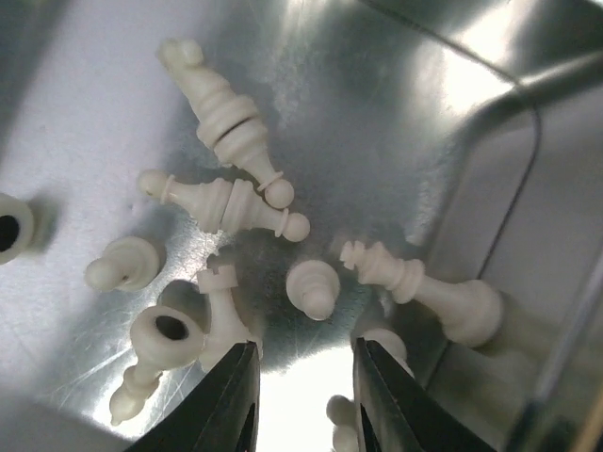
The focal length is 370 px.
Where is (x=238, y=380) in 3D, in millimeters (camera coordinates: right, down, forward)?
(-14, 32, 76)

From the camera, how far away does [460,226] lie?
118 mm

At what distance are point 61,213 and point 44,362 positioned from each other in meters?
0.04

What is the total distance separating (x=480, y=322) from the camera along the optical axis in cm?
10.1

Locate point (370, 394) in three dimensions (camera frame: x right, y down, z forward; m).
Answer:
(0.014, 0.035, 0.079)

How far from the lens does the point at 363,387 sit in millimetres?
85

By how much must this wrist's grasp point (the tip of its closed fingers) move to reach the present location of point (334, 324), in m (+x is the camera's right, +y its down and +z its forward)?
(0.008, -0.005, 0.020)

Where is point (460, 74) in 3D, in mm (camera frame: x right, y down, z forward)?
(48, -48, 114)

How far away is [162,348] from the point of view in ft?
0.32

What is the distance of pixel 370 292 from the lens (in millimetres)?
116

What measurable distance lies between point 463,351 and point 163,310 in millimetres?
88

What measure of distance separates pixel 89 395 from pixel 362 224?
9.8 cm

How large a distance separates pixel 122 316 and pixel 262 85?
8.0 cm

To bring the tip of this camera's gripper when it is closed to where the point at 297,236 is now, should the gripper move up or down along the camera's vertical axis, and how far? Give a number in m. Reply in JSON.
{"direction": "up", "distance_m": 0.033}

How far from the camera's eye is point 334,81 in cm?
11.1

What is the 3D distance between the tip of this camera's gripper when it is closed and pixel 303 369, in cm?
2.2

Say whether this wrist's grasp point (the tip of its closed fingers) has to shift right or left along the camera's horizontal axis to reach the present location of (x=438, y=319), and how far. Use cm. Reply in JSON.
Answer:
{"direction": "right", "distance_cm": 4.2}

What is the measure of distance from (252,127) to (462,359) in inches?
3.52

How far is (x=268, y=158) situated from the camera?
0.11 metres

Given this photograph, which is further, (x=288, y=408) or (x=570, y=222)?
(x=288, y=408)

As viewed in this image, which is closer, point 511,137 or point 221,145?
point 221,145

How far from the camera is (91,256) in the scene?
0.11 meters

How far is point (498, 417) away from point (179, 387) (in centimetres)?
8.8

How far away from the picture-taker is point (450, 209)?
117mm
